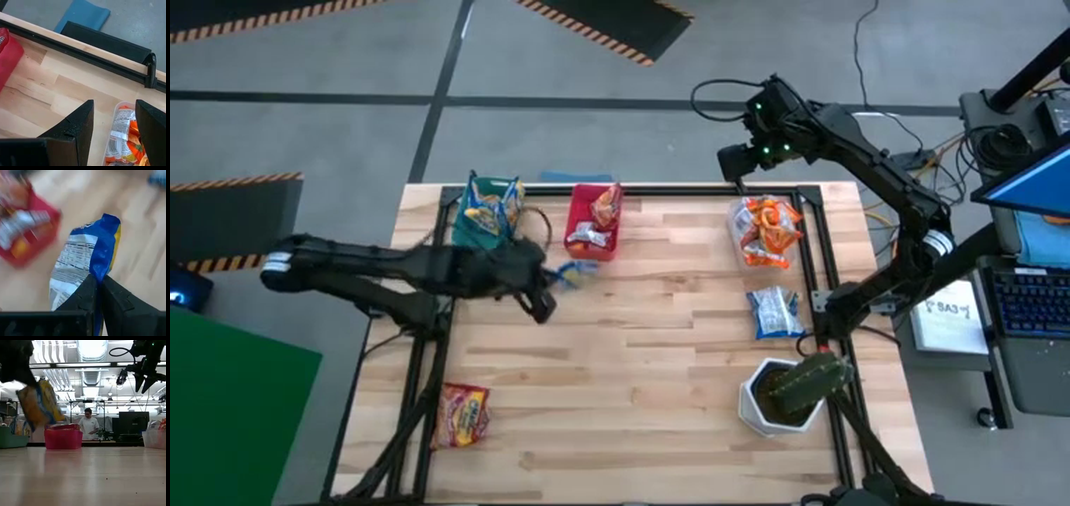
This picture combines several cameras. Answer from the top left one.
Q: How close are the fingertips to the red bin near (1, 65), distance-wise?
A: The red bin near (1, 65) is 34.1 centimeters away.
